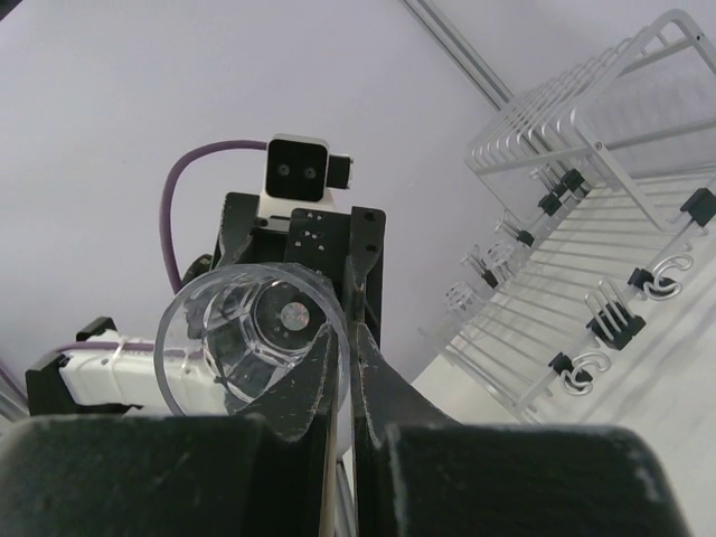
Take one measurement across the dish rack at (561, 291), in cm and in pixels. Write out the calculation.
Physical span: about 29.5 cm
Opposite edges: (487, 186), (698, 241)
Span in the image = sqrt((698 - 487)^2 + (241 - 186)^2) = 218 px
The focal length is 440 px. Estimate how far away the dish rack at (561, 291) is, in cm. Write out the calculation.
Distance = focal length * physical span / span in the image = 440 * 29.5 / 218 = 59.5 cm
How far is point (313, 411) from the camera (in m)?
0.077
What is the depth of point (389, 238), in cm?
83.7
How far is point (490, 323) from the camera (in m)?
0.746
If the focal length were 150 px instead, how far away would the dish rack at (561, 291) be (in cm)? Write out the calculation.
Distance = focal length * physical span / span in the image = 150 * 29.5 / 218 = 20.3 cm
